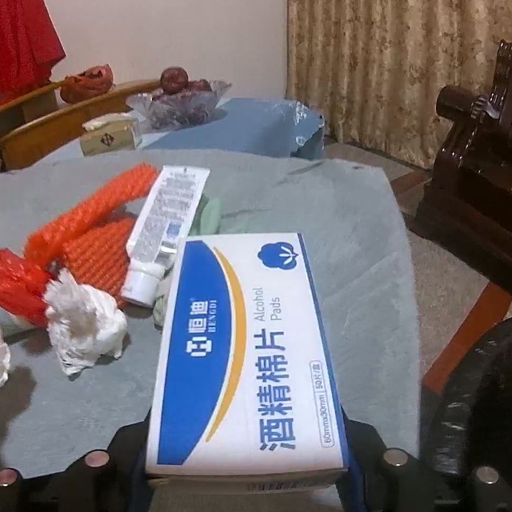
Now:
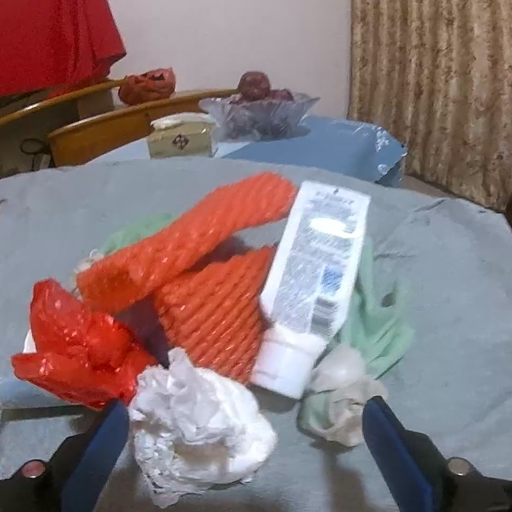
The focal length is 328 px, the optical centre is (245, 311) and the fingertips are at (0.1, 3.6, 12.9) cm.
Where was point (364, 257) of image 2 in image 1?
[206, 213]
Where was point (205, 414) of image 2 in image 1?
[78, 302]
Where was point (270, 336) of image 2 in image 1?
[130, 267]
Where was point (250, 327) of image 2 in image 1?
[121, 264]
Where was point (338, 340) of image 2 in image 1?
[173, 265]
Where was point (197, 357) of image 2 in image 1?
[84, 281]
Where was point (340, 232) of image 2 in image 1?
[183, 198]
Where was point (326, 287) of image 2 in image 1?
[169, 234]
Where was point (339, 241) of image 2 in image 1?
[182, 204]
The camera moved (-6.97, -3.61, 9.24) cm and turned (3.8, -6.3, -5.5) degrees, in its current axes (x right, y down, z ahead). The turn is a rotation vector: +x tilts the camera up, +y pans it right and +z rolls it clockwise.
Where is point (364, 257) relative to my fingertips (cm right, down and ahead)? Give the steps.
Same point in image 1: (206, 213)
Lens distortion: small
Without the rotation = (206, 213) rotated by (-3.8, 6.3, 5.5) degrees = (251, 235)
Parallax in x = 251 - 364 = -113 px
Pixels from centre = 251 - 245 = 6 px
Depth = (focal length * move right - pixels from centre * move ahead) / parallax = (328 * (-6.97) - 6 * 9.24) / (-113) = (-2286.16 - 55.44) / (-113) = -2341.6 / (-113) = 20.7 cm
Right of the camera: about 8.0 cm
Down from the camera: about -3.6 cm
Offset = (right, down, depth) - fingertips = (8.0, -3.6, 20.7) - (0.1, 3.6, 12.9) = (7.9, -7.2, 7.8) cm
If I closed now, would that point be between the fingertips? no
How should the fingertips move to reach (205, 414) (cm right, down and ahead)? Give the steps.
Same point in image 1: (78, 302)
Lens distortion: too large to triangulate
Depth by eye: about 9.8 cm
Right of the camera: about -1.3 cm
Down from the camera: about 3.2 cm
Offset = (right, down, depth) - fingertips = (-1.3, 3.2, 9.8) - (0.1, 3.6, 12.9) = (-1.4, -0.4, -3.1) cm
If I closed now, would that point be between the fingertips? maybe
